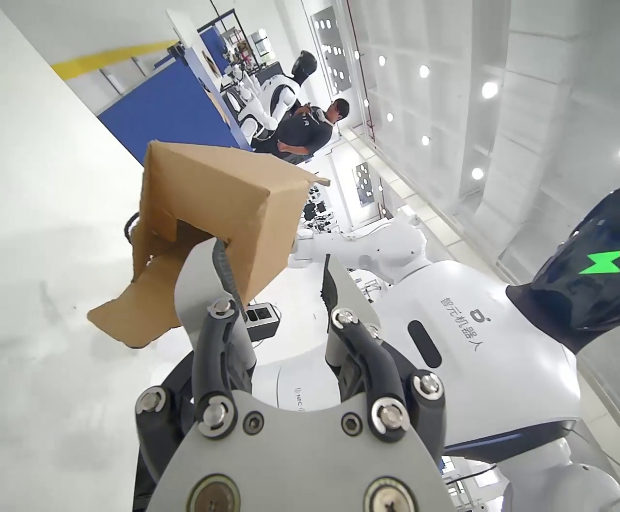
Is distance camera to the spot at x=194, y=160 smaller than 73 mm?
No.
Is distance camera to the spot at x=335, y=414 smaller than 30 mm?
No.
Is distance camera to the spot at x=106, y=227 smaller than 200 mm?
No.
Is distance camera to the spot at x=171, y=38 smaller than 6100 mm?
Yes.
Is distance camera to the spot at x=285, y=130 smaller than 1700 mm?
No.
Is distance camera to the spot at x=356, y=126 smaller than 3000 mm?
No.
